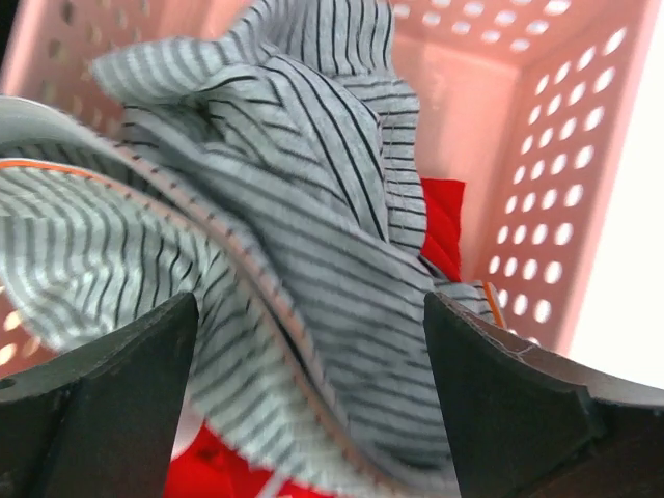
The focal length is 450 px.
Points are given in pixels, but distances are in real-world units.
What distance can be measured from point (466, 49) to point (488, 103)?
0.029 meters

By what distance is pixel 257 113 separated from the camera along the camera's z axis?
14.1cm

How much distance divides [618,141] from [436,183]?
0.256ft

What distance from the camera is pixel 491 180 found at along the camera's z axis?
23.6cm

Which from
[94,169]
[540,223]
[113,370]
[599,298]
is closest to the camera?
[113,370]

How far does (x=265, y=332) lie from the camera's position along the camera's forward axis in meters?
0.137

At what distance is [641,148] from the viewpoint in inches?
9.65

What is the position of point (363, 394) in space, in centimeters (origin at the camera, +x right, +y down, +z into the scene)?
(1.0, 4.7, 14.6)

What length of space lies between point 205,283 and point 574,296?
125 millimetres

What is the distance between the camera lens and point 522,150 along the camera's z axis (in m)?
0.219

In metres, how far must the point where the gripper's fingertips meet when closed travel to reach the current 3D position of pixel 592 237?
0.100

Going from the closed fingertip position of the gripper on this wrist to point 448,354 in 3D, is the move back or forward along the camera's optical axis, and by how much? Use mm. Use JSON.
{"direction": "back", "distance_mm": 25}

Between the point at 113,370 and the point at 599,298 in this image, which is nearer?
the point at 113,370

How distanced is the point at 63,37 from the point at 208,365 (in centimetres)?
12.9

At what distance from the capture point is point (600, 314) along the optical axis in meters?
0.244

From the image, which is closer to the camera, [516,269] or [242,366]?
[242,366]

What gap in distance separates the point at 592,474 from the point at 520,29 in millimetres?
199

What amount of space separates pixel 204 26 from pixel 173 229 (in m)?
0.140

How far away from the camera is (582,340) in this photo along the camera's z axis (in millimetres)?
244

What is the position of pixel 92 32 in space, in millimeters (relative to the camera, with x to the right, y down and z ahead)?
(-95, -86, 173)

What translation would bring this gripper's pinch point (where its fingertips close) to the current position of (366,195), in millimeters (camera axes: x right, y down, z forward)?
(19, -35, 5)

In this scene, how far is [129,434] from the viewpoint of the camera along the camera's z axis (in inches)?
3.61

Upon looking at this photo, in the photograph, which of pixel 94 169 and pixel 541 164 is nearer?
pixel 94 169

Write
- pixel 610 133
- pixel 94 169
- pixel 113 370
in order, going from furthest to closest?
pixel 610 133
pixel 94 169
pixel 113 370

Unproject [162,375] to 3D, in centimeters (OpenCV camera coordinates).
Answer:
(-4.3, 3.2, 11.2)

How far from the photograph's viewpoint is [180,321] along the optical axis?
0.414ft

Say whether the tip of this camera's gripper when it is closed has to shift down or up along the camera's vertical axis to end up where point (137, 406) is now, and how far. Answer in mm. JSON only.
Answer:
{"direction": "down", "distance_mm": 17}
